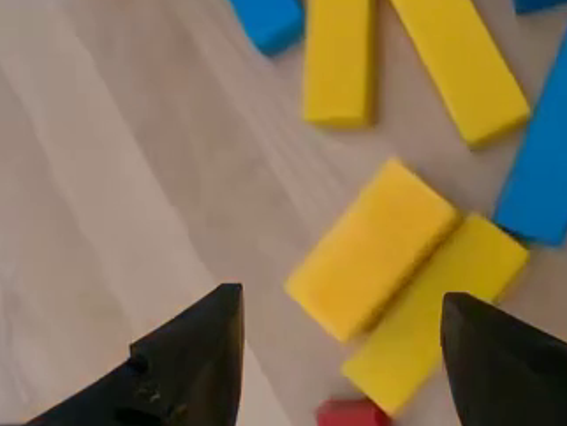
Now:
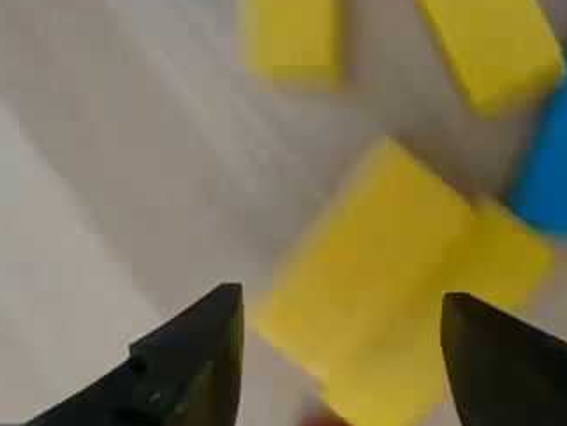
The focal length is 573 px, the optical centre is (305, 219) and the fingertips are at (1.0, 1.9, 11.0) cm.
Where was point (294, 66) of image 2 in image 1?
[337, 116]
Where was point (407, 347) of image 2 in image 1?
[411, 321]
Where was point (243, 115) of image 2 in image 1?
[299, 151]
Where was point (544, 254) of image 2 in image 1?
[520, 249]
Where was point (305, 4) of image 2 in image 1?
[345, 74]
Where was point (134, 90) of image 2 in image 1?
[226, 134]
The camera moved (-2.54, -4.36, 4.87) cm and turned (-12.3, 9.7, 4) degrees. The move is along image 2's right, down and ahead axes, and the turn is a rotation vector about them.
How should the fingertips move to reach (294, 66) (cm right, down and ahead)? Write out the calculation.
Same point in image 1: (337, 116)
Lens distortion: small
With the camera's turn undone = (337, 116) rotated by (12.3, -9.7, -4) degrees = (226, -18)
Disparity in y = -18 - 66 = -84 px
Pixels from centre = -18 - 219 = -237 px
Depth = (focal length × move down - pixels from centre × move ahead) / disparity = (573 × (-4.36) - (-237) × 4.87) / (-84) = (-2498.28 - (-1154.19)) / (-84) = -1344.09 / (-84) = 16.0 cm
Right of the camera = (x - centre x) × depth / focal length = (294 - 305) × 16.0 / 573 = -0.3 cm
Down from the camera = (y - centre y) × depth / focal length = (66 - 219) × 16.0 / 573 = -4.3 cm
From the fingertips = (right, down, depth) - fingertips = (-0.3, -4.3, 16.0) - (1.0, 1.9, 11.0) = (-1.3, -6.2, 5.0) cm
Would closing now pinch that exact spot? no
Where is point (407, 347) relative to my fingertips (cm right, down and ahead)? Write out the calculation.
Same point in image 1: (411, 321)
Lens distortion: small
With the camera's turn undone = (411, 321) rotated by (12.3, -9.7, -4) degrees = (314, 192)
Disparity in y = 192 - 347 = -155 px
Pixels from centre = 192 - 219 = -27 px
Depth = (focal length × move down - pixels from centre × move ahead) / disparity = (573 × (-4.36) - (-27) × 4.87) / (-155) = (-2498.28 - (-131.49)) / (-155) = -2366.79 / (-155) = 15.3 cm
Right of the camera = (x - centre x) × depth / focal length = (407 - 305) × 15.3 / 573 = 2.7 cm
Down from the camera = (y - centre y) × depth / focal length = (347 - 219) × 15.3 / 573 = 3.4 cm
From the fingertips = (right, down, depth) - fingertips = (2.7, 3.4, 15.3) - (1.0, 1.9, 11.0) = (1.7, 1.5, 4.3) cm
Would closing now pinch that exact spot? no
